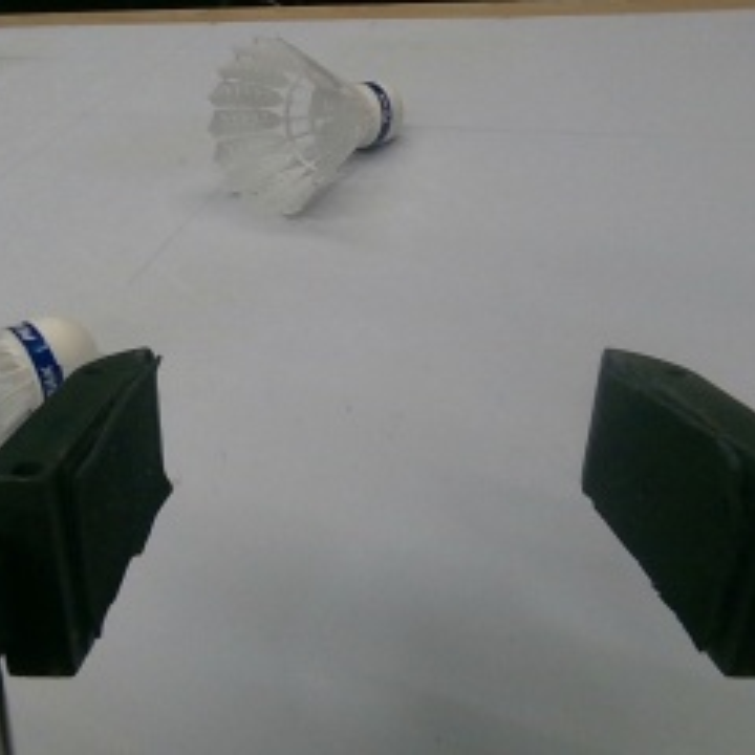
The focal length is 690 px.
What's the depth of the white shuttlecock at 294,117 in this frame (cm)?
It's 26.4 cm away.

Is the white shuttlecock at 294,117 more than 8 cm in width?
No

